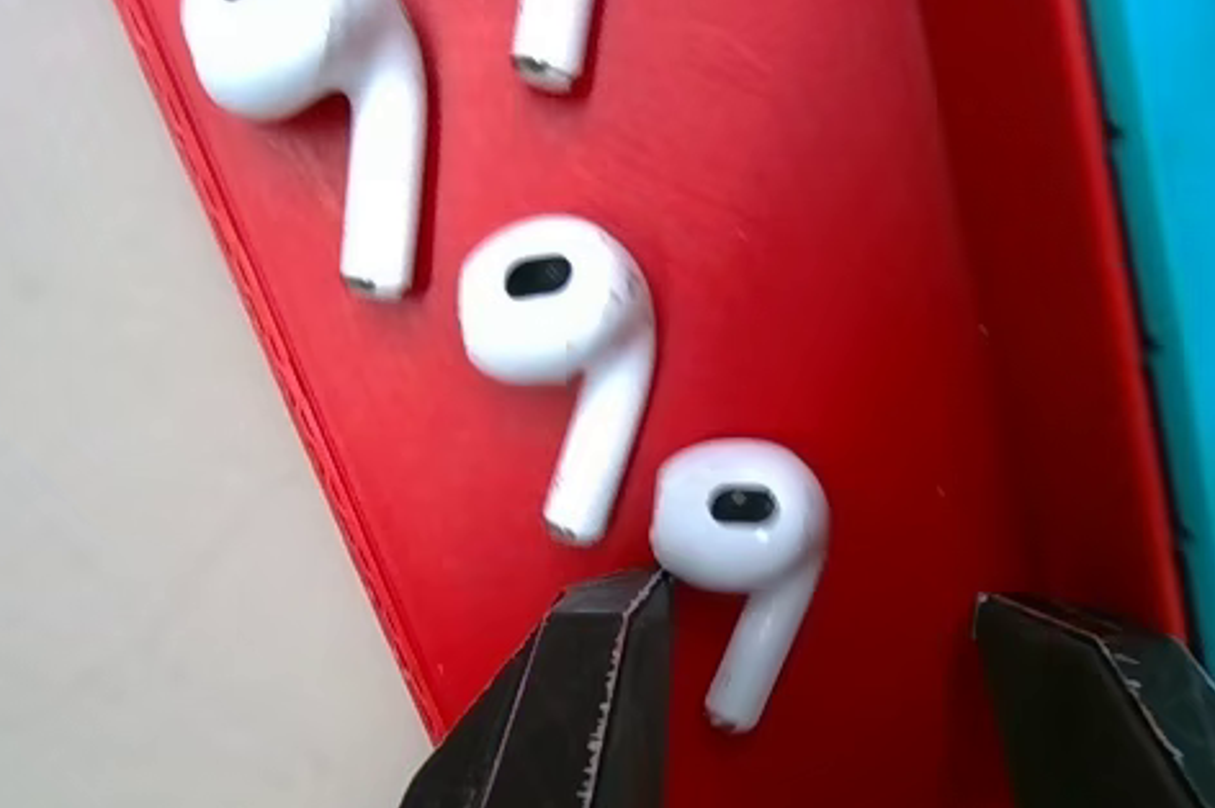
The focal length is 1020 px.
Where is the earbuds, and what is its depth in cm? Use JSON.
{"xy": [742, 539], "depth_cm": 9.4}
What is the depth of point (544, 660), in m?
0.08
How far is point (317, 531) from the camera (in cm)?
10.1
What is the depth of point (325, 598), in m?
0.10
